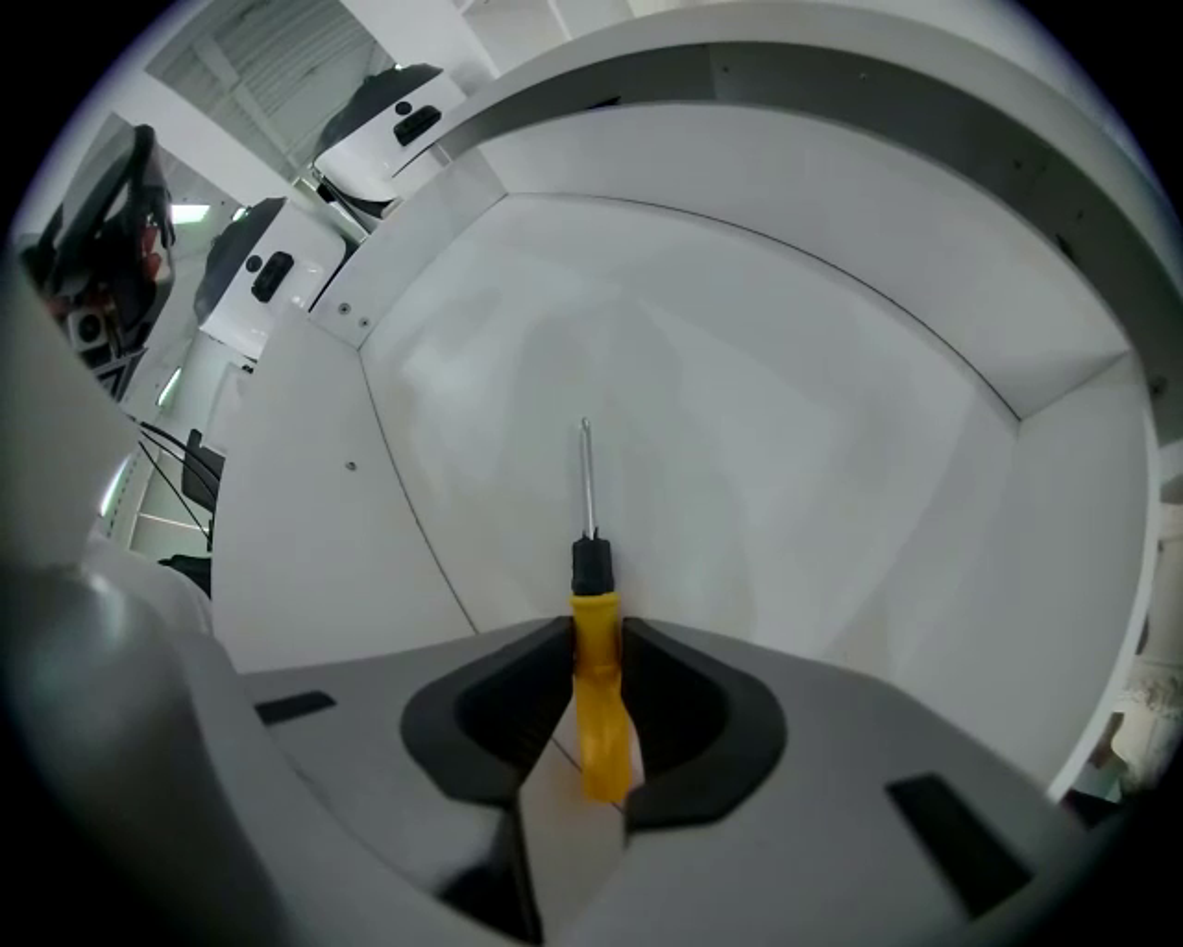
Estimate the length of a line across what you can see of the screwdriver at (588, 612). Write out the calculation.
Actual span ~ 2.0 cm
Opposite edges: (571, 614), (619, 610)
Span in pixels = sqrt((619 - 571)**2 + (614 - 610)**2) = 48 px
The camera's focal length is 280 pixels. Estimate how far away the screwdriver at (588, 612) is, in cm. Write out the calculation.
Distance from the camera = focal length * actual span / span in pixels = 280 * 2.0 / 48 = 11.7 cm
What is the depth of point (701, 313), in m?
0.136
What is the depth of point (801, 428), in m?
0.109
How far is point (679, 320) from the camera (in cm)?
13.9
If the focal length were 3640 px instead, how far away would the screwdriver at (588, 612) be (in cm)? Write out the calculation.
Distance from the camera = focal length * actual span / span in pixels = 3640 * 2.0 / 48 = 151.7 cm
